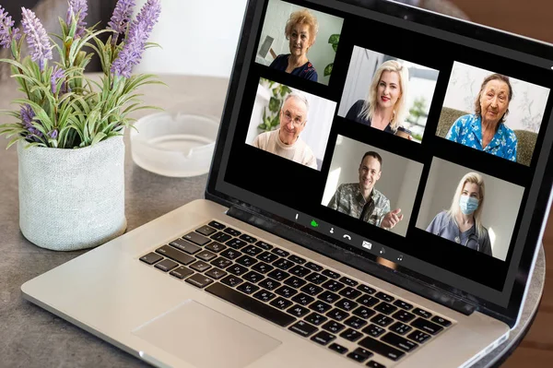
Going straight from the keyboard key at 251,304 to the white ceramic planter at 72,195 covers 20 cm.
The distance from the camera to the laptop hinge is 113 cm.
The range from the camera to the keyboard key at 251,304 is 105 cm.
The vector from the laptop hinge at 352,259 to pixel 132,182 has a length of 30 cm.
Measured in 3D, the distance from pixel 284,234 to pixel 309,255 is 4 cm.
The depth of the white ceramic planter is 111 cm.
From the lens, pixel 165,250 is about 113 cm away.
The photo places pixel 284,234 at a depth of 116 cm.
